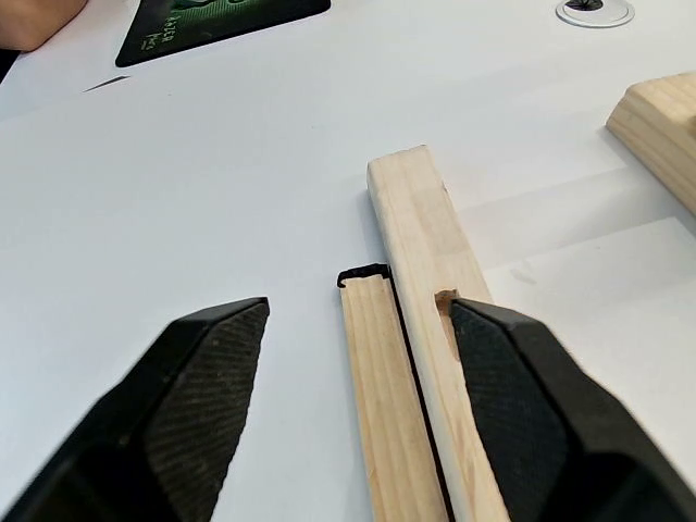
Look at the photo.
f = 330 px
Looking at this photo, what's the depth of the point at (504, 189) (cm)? Looks like 18.4 cm.
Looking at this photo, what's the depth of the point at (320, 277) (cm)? Looks like 17.0 cm.
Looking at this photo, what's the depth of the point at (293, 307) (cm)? Looks like 16.3 cm.
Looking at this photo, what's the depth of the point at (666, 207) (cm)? Looks like 16.3 cm.
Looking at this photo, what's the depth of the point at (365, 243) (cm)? Looks like 17.8 cm.
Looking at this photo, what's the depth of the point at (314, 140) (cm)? Looks like 23.1 cm.
